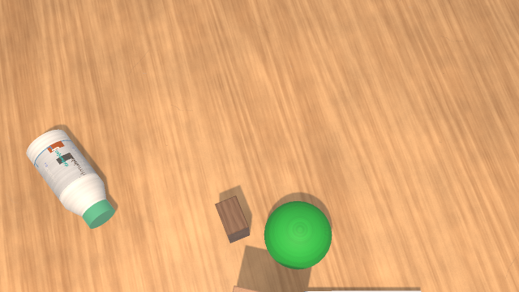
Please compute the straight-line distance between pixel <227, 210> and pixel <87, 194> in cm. 14 centimeters
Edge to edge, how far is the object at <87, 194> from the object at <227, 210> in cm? 10 centimeters
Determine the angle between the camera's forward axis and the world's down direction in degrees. 18 degrees
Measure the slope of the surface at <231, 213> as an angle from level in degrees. 0 degrees
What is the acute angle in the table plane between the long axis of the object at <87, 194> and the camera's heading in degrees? 40 degrees
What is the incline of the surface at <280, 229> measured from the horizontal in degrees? 34 degrees
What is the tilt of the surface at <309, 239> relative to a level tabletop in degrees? 22 degrees
